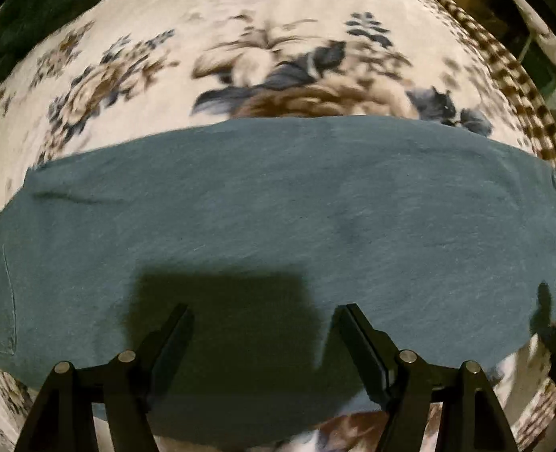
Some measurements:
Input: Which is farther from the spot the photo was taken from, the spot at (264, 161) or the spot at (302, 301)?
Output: The spot at (264, 161)
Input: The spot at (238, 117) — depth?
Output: About 0.168 m
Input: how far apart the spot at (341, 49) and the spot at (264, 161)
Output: About 0.144 m
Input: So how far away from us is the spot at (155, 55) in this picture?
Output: About 0.194 m
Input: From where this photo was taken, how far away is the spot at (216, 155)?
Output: About 0.154 m
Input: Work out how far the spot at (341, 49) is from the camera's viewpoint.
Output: About 0.179 m
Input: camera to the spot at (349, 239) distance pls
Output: About 0.138 m
